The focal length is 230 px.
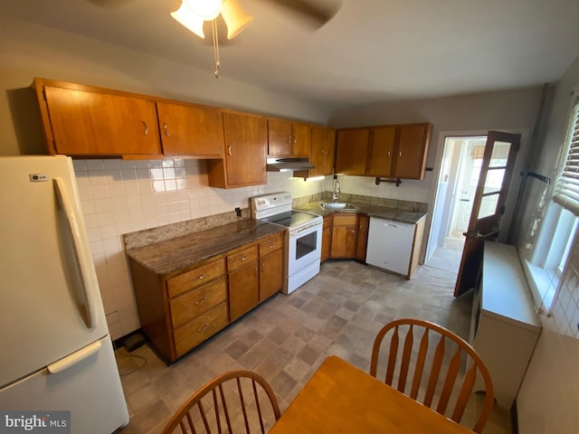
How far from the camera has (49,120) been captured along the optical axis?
135cm

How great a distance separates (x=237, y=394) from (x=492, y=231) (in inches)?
130

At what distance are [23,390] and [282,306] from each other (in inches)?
79.1

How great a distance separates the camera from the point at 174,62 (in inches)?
81.8

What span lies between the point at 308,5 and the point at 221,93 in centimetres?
154

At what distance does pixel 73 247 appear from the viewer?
3.81ft

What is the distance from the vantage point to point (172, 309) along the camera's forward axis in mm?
1802

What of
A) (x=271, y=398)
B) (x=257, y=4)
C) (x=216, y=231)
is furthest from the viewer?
(x=216, y=231)

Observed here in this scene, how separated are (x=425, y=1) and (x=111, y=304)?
9.86ft

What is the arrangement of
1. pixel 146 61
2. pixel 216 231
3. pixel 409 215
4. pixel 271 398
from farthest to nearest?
pixel 409 215
pixel 216 231
pixel 146 61
pixel 271 398

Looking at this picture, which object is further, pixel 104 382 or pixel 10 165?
pixel 104 382

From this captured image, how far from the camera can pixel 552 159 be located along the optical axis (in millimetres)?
2146

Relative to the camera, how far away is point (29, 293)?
1086mm

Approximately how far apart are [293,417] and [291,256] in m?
1.96

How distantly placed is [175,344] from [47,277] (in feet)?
3.54

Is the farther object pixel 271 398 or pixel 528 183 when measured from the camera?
pixel 528 183

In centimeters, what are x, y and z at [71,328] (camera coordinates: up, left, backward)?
(-58, 113, -122)

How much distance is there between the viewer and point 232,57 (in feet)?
6.39

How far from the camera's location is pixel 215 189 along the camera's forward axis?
2.58 metres

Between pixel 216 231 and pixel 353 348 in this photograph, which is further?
pixel 216 231

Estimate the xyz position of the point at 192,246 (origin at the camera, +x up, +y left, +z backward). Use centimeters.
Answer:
(-27, 89, -214)

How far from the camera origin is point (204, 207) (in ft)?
8.25

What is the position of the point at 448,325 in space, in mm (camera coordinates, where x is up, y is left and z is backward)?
(-1137, -1656, -2449)
